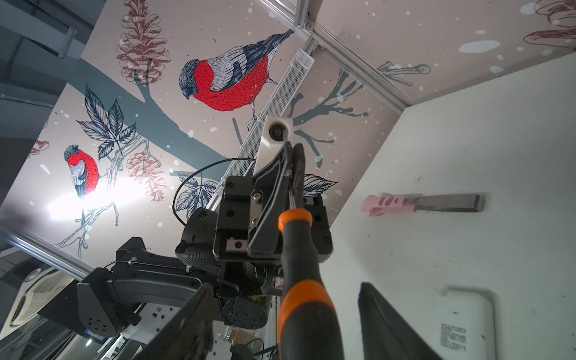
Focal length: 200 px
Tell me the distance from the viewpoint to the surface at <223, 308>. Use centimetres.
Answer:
About 25.6 centimetres from the camera.
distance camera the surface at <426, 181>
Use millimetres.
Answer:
It's 392 millimetres away.
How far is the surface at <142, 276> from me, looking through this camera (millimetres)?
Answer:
It's 286 millimetres away.
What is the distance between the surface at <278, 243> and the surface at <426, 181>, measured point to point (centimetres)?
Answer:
Just about 36.4 centimetres.
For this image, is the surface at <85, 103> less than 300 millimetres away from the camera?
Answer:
No.
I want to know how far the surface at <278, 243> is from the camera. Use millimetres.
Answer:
It's about 159 millimetres away.
